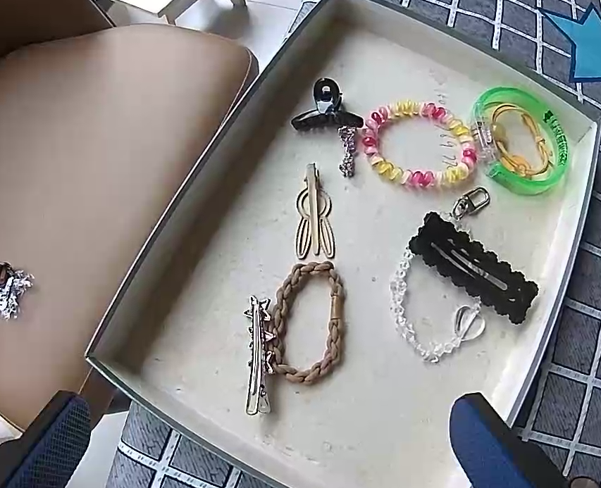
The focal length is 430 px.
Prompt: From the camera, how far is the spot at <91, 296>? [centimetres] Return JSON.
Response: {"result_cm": 36.6}

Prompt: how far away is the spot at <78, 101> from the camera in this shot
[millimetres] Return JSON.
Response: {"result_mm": 437}

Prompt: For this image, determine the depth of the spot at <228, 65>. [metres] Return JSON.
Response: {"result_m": 0.444}

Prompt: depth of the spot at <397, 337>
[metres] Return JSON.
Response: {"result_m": 0.235}

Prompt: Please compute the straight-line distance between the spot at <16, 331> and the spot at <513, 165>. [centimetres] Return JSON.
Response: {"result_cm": 45.0}

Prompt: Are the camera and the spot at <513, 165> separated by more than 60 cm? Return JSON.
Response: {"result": false}

